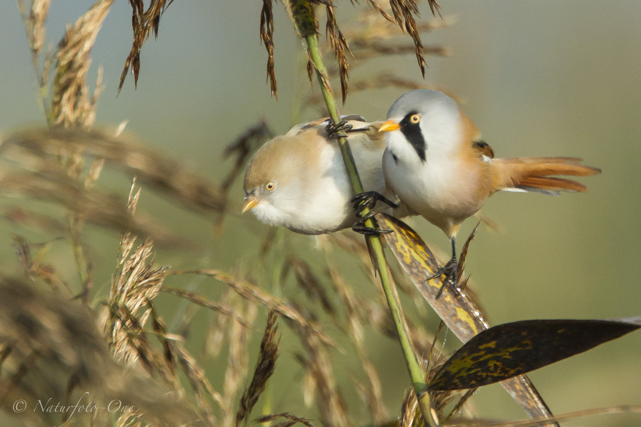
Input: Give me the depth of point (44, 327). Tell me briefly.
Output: The camera's distance to point (44, 327) comes out to 20.1 cm.
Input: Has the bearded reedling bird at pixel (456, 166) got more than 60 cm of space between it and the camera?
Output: no
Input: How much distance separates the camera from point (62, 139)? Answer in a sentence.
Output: The estimated depth of point (62, 139) from the camera is 20.2 cm.
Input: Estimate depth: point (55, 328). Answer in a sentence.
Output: From the viewpoint of this photo, point (55, 328) is 20.1 cm away.
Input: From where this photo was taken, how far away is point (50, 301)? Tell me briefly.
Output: Along the camera's viewing axis, point (50, 301) is 20.4 cm out.
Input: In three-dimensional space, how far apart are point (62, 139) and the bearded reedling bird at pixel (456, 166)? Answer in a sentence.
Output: The bearded reedling bird at pixel (456, 166) lies at a distance from point (62, 139) of about 20.6 cm.
